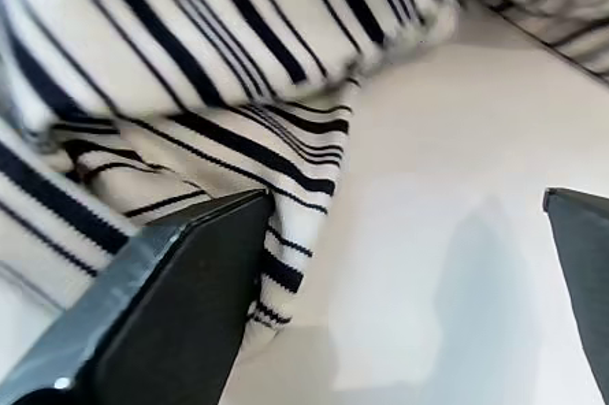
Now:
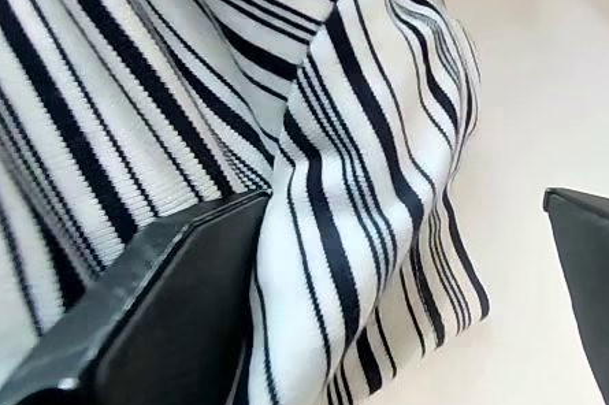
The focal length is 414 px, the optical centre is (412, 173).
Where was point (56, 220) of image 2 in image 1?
moved
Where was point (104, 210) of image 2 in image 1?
moved
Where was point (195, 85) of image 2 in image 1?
moved
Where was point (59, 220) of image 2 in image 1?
moved
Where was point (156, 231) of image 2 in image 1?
on the gripper
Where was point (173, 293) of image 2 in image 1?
on the gripper
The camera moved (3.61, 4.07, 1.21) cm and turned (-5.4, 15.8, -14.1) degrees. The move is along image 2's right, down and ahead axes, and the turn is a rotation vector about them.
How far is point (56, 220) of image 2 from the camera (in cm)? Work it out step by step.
Match in image 1: it moved, so can't triangulate
Depth ≈ 7.5 cm
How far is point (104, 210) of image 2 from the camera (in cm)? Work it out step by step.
Match in image 1: it moved, so can't triangulate
Depth ≈ 7.9 cm
